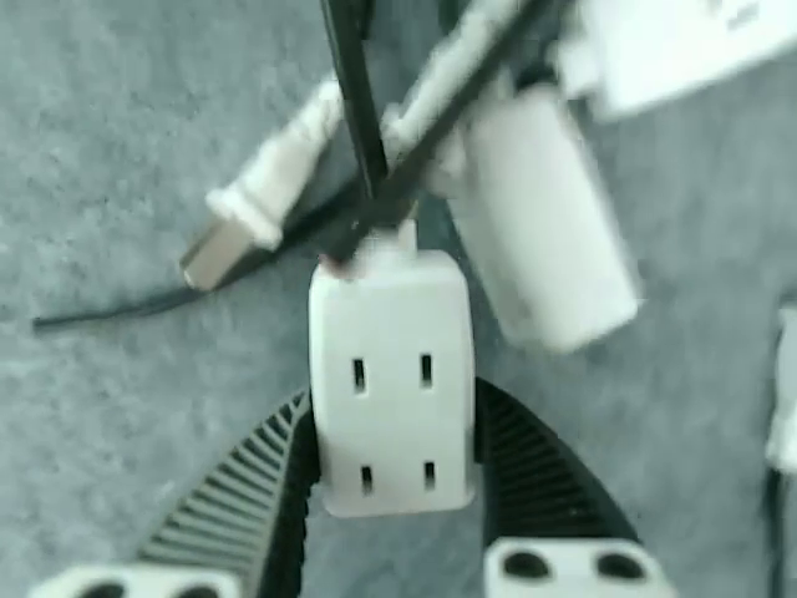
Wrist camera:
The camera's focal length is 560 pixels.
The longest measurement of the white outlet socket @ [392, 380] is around 52 mm.
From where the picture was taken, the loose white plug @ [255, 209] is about 103 mm away.
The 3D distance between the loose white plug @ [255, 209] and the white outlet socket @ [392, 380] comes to 40 mm.
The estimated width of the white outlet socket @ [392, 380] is 30 mm.
